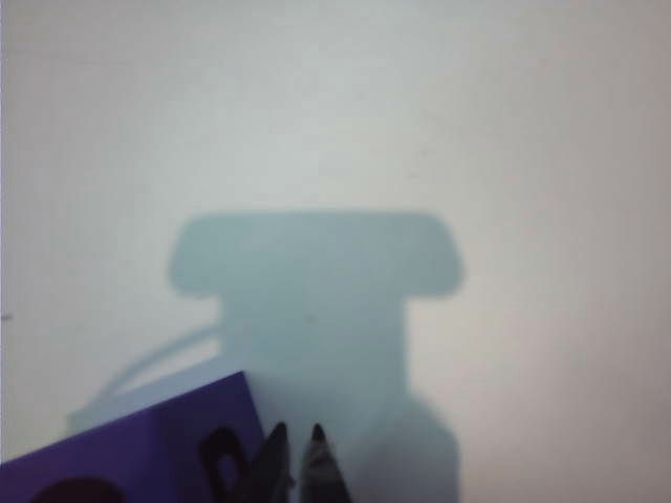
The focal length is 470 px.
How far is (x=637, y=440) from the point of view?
120 millimetres

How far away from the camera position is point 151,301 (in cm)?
14.2

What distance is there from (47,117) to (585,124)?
16.2 cm

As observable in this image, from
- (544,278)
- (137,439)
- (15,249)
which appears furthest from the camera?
(15,249)

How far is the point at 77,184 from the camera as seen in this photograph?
0.149m

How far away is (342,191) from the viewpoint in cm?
13.7

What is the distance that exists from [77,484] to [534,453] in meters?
0.104

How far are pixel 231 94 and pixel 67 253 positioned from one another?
0.070 metres

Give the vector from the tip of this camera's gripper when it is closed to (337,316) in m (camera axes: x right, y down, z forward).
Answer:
(0.007, -0.020, 0.039)

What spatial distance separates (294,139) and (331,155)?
0.49 inches

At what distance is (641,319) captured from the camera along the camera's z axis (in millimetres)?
123

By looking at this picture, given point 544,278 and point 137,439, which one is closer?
point 137,439

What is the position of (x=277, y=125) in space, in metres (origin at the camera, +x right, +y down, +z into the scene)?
(-0.020, -0.038, 0.142)

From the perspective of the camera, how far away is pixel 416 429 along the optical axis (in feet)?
0.420

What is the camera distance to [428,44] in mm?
138

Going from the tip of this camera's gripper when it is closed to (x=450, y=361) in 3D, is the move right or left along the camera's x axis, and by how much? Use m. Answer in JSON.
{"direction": "right", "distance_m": 0.038}

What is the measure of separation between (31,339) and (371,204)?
0.111 m

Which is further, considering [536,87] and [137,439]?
[536,87]

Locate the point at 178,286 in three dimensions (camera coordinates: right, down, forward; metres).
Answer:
(-0.049, 0.010, 0.141)

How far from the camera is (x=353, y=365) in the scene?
5.19 inches

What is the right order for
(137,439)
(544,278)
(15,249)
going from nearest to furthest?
(137,439) < (544,278) < (15,249)

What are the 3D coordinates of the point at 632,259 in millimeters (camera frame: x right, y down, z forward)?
(75, 2, 125)

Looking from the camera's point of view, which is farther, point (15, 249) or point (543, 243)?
point (15, 249)

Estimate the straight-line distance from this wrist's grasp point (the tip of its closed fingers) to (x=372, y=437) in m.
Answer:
0.040

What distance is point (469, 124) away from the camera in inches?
5.28

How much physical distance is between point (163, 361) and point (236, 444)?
4.4 cm
